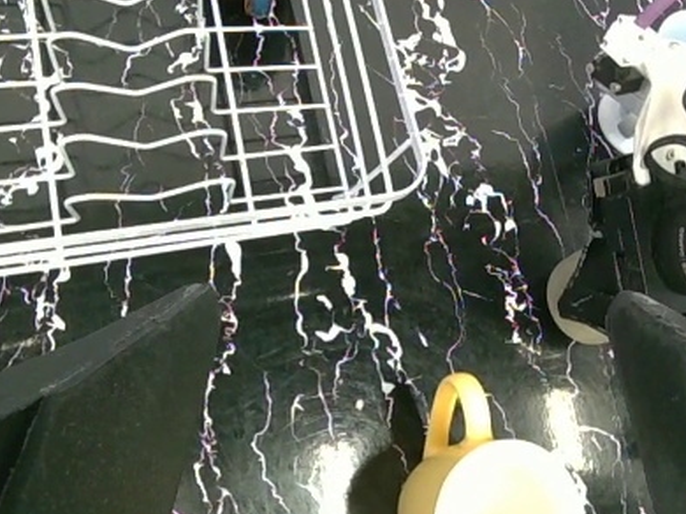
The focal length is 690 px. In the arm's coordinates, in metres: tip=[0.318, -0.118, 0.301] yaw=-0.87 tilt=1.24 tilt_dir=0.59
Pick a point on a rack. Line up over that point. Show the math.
Rack: pixel (74, 101)
Where the gripper would land: (268, 418)
Offset right in the image ≈ -0.138 m
Offset up in the image ≈ 0.187 m
Image right, in the arm's axes = (cos(yaw), sin(yaw)) = (cos(-0.87), sin(-0.87)) = (0.645, -0.764)
Image up, in the arm's axes = (-sin(yaw), cos(yaw)) = (0.764, 0.645)
Move = offset right · image right + offset up · image up = -0.138 · (0.645, -0.764) + 0.187 · (0.764, 0.645) = (0.054, 0.226) m
Goal = tip + move = (0.318, -0.118) + (0.054, 0.226) = (0.372, 0.108) m
Length of the move = √(0.054² + 0.226²) = 0.232 m
Lined up before the move (within 0.02 m)? 0.232 ≥ 0.02, so no
